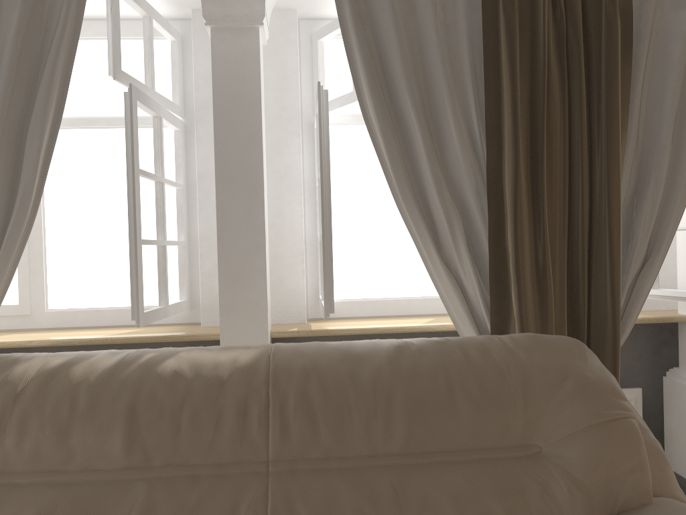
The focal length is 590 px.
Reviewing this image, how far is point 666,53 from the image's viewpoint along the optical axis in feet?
7.27

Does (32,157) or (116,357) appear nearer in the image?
(116,357)

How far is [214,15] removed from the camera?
7.95ft

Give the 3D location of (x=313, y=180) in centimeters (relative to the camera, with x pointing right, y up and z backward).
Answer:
(-15, 38, -296)

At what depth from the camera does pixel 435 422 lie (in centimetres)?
140

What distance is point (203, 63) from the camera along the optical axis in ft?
9.21

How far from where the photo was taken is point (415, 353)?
5.03 feet

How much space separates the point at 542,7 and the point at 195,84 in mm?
1575

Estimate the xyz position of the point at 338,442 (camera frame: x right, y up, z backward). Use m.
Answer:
(-0.01, -0.43, -1.37)

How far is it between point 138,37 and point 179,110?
1.41 feet

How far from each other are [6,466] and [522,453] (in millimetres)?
1177

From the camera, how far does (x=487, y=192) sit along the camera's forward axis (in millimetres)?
2112

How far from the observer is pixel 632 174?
7.33 ft

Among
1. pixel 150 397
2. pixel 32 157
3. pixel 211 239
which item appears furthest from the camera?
pixel 211 239

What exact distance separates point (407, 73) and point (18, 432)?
5.33ft

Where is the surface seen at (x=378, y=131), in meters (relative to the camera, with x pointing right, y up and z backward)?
(0.13, 0.45, -2.13)

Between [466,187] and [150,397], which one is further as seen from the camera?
[466,187]

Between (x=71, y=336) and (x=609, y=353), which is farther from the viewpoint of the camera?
(x=71, y=336)

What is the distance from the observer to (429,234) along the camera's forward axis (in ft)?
7.07

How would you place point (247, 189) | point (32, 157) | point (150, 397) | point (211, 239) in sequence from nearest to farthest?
point (150, 397) → point (32, 157) → point (247, 189) → point (211, 239)

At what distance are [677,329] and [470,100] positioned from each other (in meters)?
1.74

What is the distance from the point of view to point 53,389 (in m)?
1.41

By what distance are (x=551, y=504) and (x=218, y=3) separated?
7.09 feet
